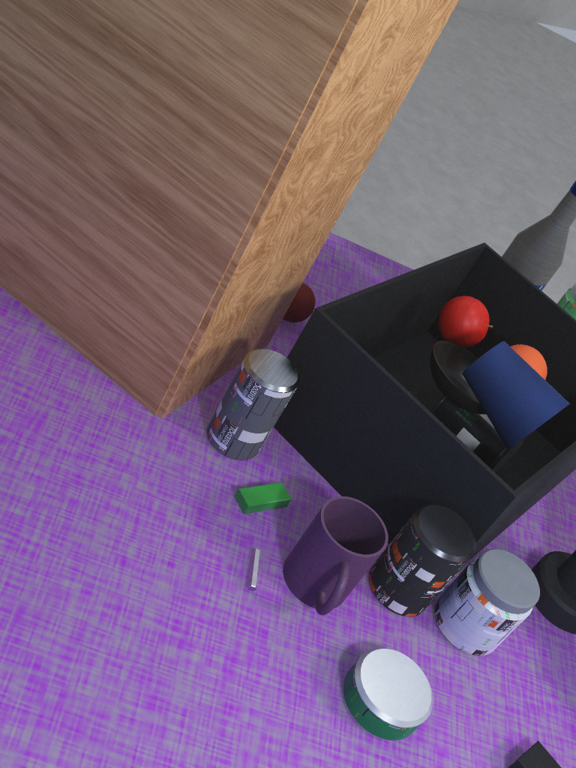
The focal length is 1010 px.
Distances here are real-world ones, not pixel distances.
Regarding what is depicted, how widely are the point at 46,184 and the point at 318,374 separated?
36.5cm

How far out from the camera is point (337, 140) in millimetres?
1012

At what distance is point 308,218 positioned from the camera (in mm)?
1107

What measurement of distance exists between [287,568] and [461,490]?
203 mm

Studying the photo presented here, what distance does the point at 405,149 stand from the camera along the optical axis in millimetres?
3521

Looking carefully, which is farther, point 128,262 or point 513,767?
point 128,262

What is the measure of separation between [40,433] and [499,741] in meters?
0.569

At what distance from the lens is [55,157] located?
1073 millimetres

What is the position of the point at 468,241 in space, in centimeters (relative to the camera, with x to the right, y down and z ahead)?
(57.5, -45.3, 322.0)

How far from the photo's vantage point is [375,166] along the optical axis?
332.8cm

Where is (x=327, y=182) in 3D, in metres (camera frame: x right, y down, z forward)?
(0.042, -0.214, 1.076)

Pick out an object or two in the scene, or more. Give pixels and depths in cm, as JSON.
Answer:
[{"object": "jar", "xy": [487, 601], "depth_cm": 104.4}]

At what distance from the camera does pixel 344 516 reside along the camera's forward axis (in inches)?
41.80

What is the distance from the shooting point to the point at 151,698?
2.940 feet

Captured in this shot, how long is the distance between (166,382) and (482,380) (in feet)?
1.211

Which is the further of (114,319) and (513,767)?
(114,319)

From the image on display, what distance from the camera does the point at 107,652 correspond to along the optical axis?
91.0 centimetres

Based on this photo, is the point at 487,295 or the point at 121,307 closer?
the point at 121,307
